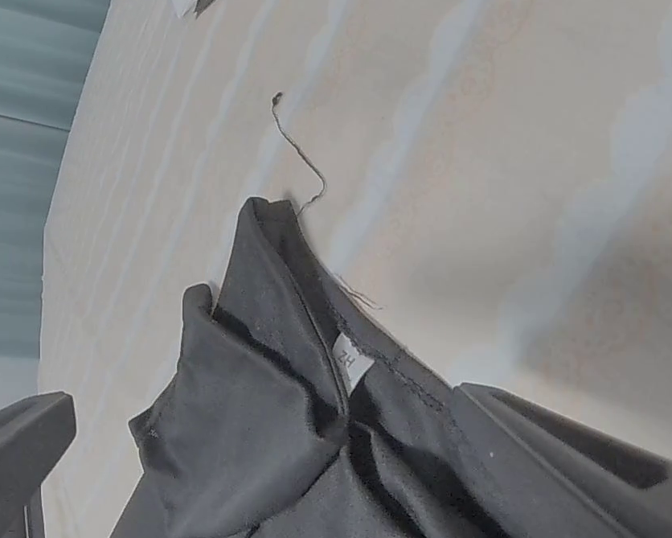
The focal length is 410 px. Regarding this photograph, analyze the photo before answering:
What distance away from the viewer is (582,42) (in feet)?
0.34

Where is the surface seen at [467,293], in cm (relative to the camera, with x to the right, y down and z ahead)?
(4.2, 0.8, 13.6)

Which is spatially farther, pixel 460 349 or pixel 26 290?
pixel 26 290

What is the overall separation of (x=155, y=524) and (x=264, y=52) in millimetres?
342

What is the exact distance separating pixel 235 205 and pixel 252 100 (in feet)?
0.22

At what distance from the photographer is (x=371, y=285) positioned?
0.17 meters

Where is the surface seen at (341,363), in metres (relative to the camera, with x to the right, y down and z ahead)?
(0.003, 0.037, 0.166)

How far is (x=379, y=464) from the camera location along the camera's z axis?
145mm

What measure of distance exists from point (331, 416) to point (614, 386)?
9.4 cm

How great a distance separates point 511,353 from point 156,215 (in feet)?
1.03

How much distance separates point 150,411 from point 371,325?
7.47 inches

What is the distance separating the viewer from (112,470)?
1.245 ft

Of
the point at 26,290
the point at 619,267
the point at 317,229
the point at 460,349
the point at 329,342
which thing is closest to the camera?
the point at 619,267

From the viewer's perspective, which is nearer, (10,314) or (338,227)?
(338,227)

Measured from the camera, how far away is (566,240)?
0.369 ft

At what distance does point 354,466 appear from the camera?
15.2 cm

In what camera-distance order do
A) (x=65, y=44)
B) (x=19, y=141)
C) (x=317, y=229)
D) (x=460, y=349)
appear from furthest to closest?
(x=19, y=141) → (x=65, y=44) → (x=317, y=229) → (x=460, y=349)

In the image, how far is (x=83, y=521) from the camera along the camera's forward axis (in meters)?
0.48

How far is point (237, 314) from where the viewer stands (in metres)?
0.21

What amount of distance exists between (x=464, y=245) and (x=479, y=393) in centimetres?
5.6

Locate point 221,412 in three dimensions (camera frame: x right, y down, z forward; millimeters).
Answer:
(-61, 82, 225)

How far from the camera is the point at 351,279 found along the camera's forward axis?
17.4 cm

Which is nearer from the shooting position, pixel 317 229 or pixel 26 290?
pixel 317 229
